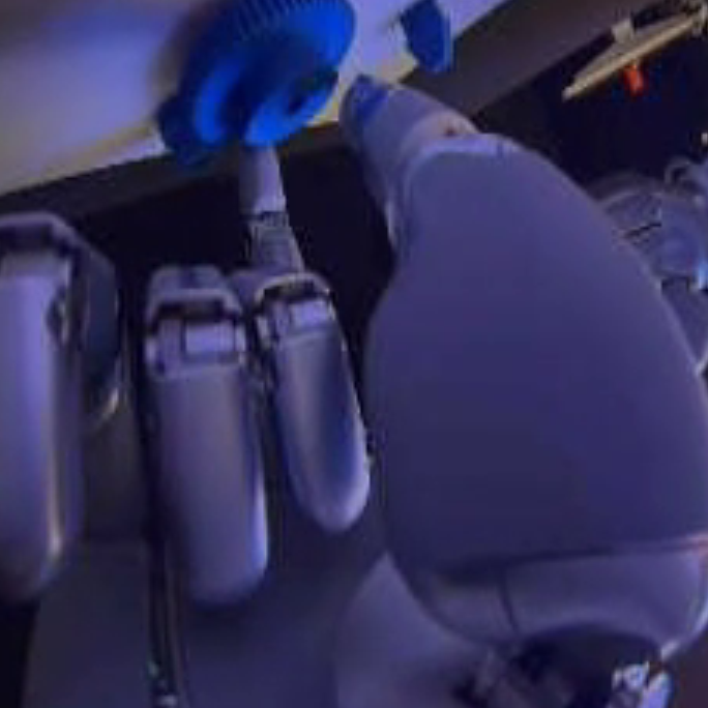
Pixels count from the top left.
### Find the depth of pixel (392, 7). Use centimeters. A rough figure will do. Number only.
15

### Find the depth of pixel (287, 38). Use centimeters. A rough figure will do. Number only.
11

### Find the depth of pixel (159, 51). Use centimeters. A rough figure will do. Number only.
10

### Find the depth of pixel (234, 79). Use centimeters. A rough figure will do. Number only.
11

